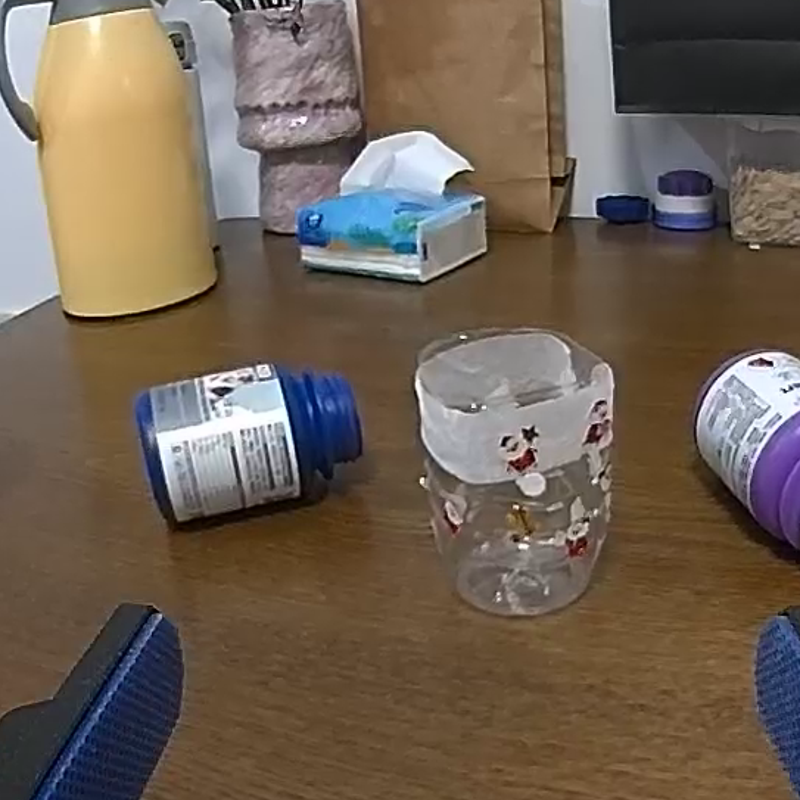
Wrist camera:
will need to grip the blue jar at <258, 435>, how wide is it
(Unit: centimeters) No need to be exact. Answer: 6 cm
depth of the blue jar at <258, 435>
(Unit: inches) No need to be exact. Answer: About 15 in.
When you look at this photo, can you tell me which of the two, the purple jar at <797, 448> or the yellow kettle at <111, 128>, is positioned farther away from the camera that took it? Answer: I think the yellow kettle.
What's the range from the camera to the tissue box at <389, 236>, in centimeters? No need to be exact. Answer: Around 72 cm.
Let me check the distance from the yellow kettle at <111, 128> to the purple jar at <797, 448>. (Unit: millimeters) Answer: Close to 559 mm.
